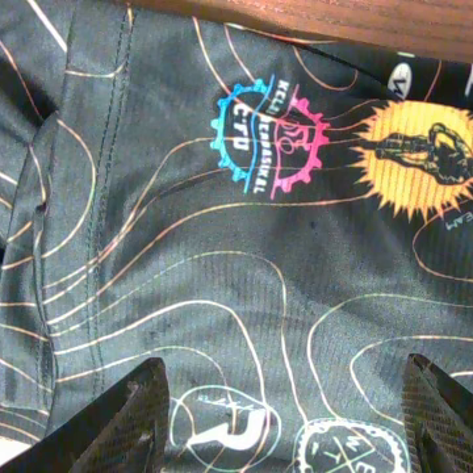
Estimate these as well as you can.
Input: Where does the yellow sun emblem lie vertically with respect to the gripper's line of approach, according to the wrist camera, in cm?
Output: It's 4.2 cm up.
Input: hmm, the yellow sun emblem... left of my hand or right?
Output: Right for the yellow sun emblem.
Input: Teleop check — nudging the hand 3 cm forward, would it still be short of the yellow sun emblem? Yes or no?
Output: Yes.
